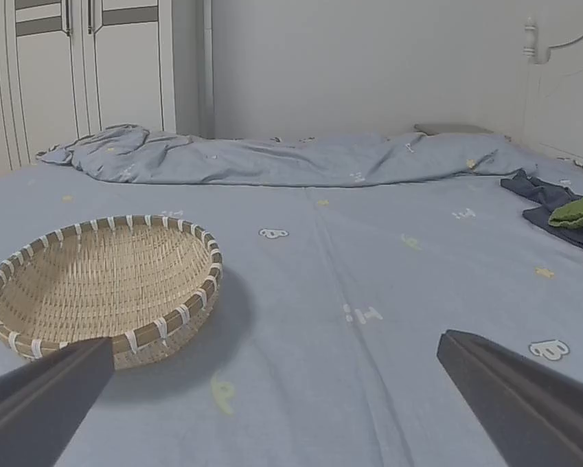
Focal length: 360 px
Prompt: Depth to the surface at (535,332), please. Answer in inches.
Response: 15.4in from the camera.

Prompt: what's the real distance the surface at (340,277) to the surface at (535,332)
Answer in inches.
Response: Roughly 10.6in in a straight line.

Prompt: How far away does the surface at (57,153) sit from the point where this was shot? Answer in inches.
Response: 40.7in.

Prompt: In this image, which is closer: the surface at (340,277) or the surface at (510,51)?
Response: the surface at (340,277)

